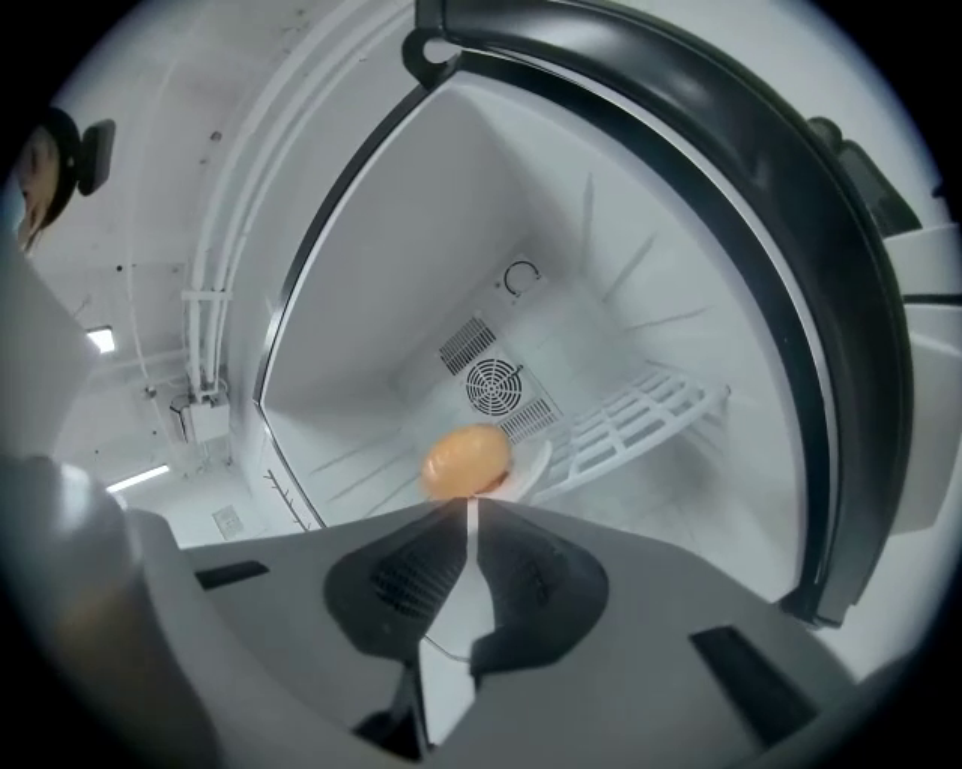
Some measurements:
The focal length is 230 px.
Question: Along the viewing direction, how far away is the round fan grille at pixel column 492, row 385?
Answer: The camera is 31.7 cm from the round fan grille at pixel column 492, row 385.

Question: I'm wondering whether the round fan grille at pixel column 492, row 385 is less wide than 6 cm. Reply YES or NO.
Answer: NO

